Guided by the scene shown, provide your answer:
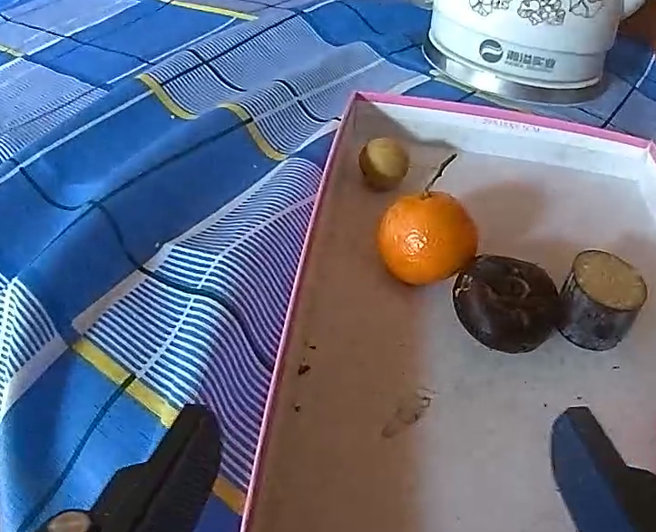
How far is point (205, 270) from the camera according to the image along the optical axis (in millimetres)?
228

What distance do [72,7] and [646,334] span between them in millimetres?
615

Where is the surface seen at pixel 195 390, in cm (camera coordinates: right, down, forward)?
(-4.5, 4.2, 18.2)

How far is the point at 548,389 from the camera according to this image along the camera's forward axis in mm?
201

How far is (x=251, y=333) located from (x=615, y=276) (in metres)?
0.15

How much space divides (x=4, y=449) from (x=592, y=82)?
1.466 feet

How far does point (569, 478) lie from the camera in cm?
9.8

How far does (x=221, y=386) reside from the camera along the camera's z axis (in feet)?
0.62

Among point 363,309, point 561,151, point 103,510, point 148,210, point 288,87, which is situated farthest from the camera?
point 288,87

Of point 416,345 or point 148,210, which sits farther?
point 148,210

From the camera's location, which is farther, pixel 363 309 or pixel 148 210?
pixel 148 210

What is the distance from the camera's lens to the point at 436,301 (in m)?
0.23

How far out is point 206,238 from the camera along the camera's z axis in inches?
9.80

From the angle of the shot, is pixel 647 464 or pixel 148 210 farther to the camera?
pixel 148 210

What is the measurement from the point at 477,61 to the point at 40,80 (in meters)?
0.34

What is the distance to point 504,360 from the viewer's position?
210 mm

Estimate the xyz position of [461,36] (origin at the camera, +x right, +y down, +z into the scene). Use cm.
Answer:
(9.6, -17.1, 38.1)

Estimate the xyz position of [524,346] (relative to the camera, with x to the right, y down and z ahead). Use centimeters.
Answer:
(7.4, 3.1, 20.0)

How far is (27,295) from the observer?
0.678ft

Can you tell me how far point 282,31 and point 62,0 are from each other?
32.8 cm

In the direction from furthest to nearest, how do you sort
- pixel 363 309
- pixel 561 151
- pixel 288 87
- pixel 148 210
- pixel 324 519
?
pixel 288 87 > pixel 561 151 > pixel 148 210 > pixel 363 309 > pixel 324 519

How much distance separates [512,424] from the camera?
189mm

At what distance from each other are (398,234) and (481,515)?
0.370ft
